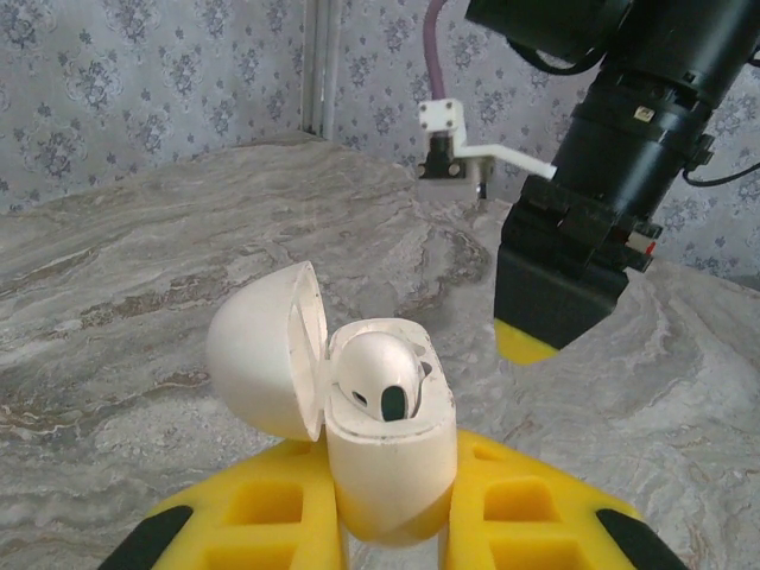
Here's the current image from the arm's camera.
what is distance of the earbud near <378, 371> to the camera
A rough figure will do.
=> about 7 centimetres
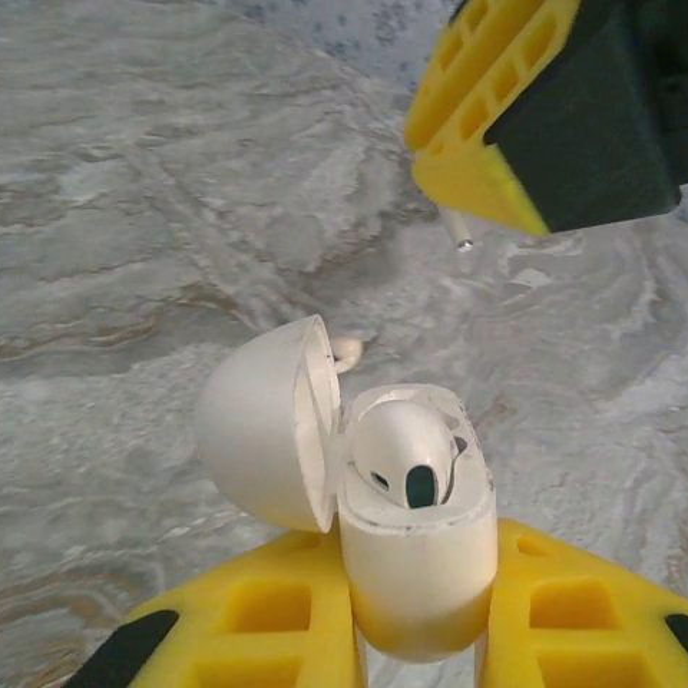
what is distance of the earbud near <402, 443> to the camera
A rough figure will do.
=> about 7 centimetres
